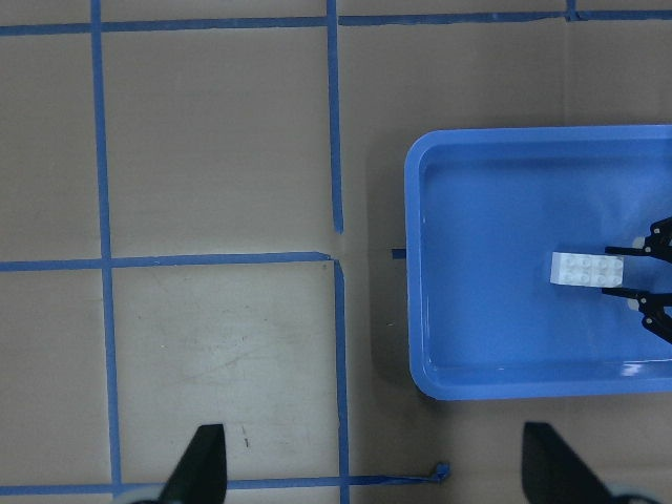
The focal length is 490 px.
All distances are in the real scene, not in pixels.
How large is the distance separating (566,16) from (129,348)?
0.57 metres

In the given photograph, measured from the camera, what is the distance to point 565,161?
1.652 feet

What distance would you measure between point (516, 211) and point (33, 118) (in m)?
0.51

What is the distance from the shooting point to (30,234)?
504 millimetres

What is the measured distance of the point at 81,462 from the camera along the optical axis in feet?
1.68

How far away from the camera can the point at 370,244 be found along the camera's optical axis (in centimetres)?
50.7

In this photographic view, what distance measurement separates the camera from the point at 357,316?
0.51 metres

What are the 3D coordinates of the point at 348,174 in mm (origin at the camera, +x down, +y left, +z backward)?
(-82, -10, -504)

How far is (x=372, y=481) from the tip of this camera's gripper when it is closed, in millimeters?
402

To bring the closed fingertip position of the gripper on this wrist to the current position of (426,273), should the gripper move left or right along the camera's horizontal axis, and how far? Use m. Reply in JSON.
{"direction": "right", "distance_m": 0.079}

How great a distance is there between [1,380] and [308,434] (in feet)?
1.07

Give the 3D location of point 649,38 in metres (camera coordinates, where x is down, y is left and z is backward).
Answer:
(-0.223, -0.321, -0.501)

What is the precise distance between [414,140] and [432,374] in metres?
0.24

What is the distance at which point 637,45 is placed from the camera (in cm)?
50.1

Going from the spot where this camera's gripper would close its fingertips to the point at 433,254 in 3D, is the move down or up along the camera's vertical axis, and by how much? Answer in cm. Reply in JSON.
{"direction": "up", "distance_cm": 5.7}

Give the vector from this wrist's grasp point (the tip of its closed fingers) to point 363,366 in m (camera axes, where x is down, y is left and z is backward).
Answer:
(0.061, -0.014, -0.352)

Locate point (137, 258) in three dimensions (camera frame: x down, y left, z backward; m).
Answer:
(0.005, 0.209, -0.506)

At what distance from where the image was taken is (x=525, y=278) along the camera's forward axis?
50.9 centimetres

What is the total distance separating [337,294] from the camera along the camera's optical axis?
0.51 m

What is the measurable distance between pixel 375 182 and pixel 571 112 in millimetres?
215

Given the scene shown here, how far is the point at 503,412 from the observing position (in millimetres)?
515

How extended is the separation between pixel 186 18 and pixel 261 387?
38.9 cm
